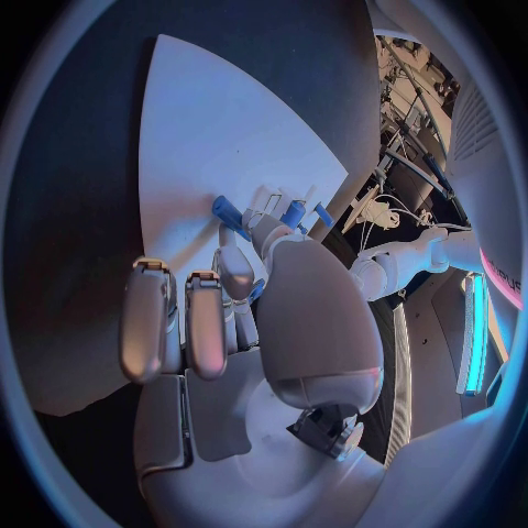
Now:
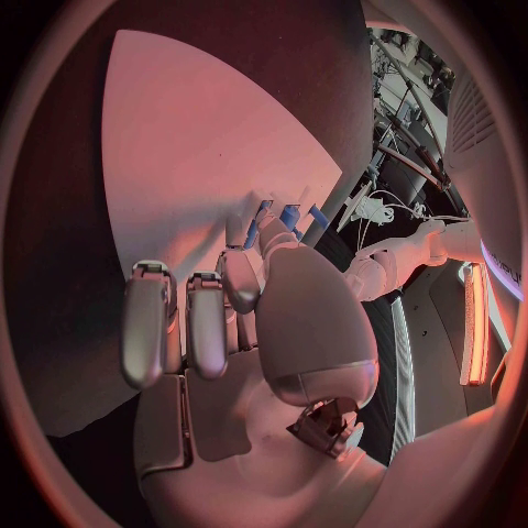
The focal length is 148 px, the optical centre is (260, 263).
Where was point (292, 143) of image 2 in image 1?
[301, 145]
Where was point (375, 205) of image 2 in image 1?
[381, 208]
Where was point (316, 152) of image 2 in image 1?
[323, 154]
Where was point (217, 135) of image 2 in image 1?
[237, 135]
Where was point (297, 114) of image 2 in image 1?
[307, 119]
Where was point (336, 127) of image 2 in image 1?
[343, 131]
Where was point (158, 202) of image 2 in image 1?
[183, 189]
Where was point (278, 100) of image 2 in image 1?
[291, 107]
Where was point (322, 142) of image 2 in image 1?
[329, 145]
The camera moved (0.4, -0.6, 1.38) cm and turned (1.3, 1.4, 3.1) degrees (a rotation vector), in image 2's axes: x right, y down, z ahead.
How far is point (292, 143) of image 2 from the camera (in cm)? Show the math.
Match in image 1: (301, 145)
Lens distortion: too large to triangulate
Depth ≈ 12.1 cm
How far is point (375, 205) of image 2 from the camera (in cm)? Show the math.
Match in image 1: (381, 208)
Lens distortion: too large to triangulate
Depth ≈ 130.5 cm
